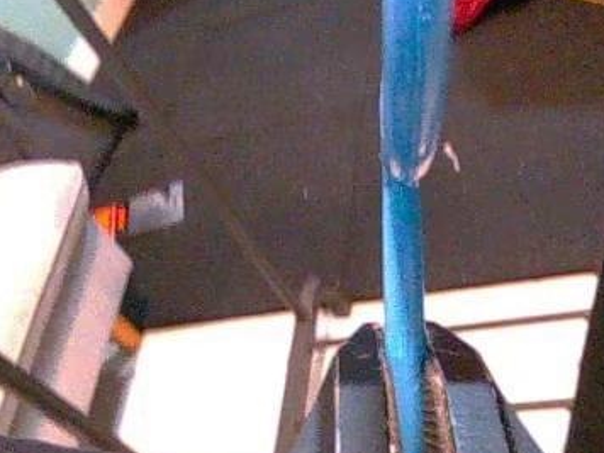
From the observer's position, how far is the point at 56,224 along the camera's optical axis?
90.5 centimetres

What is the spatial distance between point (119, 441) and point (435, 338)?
514mm

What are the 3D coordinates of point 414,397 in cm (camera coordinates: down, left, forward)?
(2.2, -1.4, 8.6)

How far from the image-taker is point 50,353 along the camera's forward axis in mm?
870

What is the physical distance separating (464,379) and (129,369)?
112.1cm

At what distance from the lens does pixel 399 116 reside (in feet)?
0.26

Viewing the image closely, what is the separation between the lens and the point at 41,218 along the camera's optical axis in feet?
2.97

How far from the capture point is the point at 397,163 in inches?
3.19

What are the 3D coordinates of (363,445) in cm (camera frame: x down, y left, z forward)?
(2.5, -0.7, 7.6)

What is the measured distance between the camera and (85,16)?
0.62 m

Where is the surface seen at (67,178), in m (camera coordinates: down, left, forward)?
(-0.064, 0.320, 0.957)

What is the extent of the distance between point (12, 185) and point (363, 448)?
97.6cm

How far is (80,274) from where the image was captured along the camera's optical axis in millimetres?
944

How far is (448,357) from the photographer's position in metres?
0.09

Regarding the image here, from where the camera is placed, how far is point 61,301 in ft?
2.97
